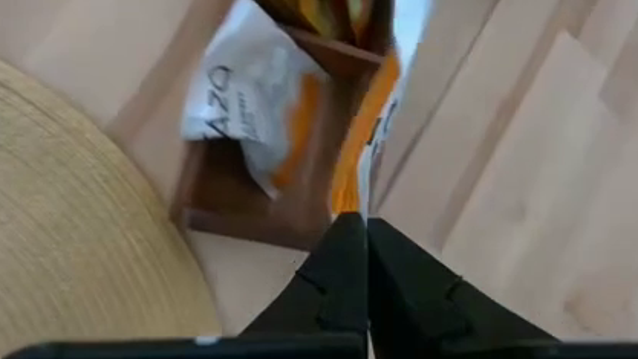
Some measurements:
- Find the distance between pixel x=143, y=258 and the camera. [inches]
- approximately 9.0 inches
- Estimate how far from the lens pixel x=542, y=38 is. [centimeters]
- approximately 29.0 centimeters
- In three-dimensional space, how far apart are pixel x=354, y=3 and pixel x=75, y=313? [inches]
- approximately 7.0 inches
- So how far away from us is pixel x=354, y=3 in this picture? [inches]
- approximately 7.6 inches
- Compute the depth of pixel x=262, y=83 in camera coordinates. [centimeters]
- approximately 19.0 centimeters
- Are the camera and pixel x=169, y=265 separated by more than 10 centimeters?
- yes
